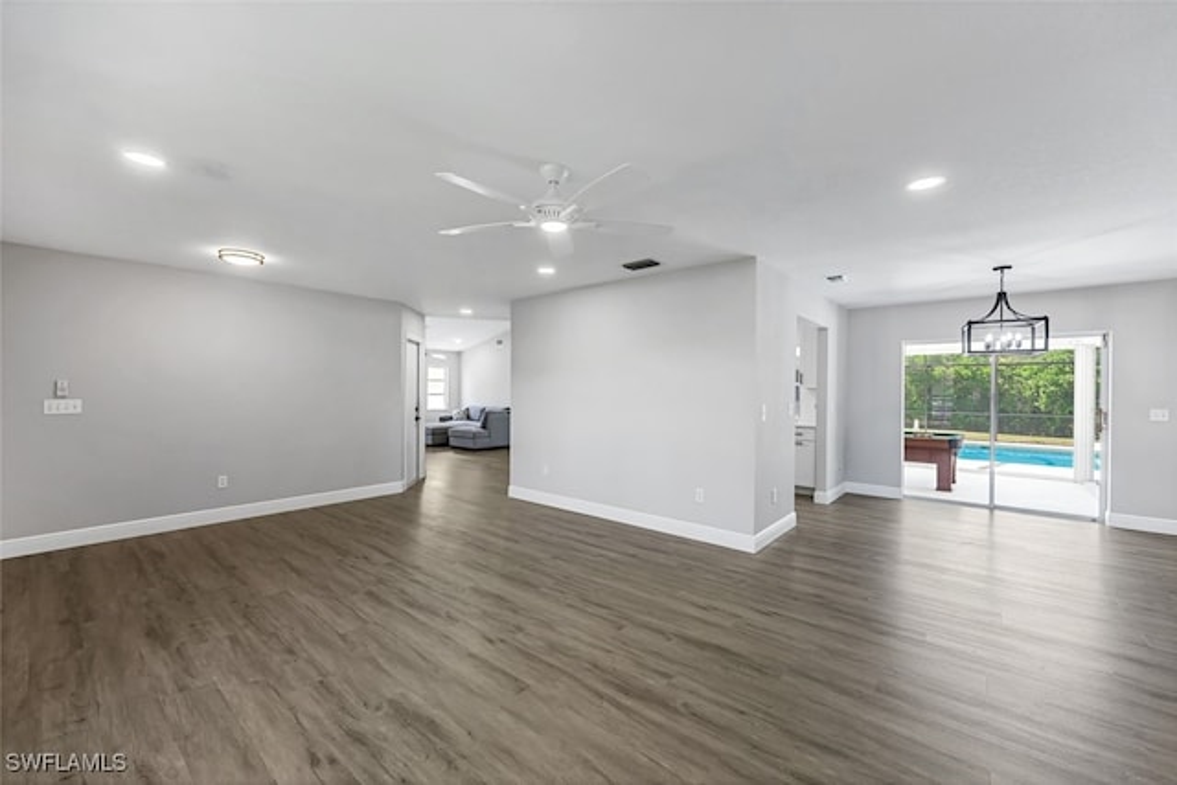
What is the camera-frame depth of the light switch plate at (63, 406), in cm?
433.2
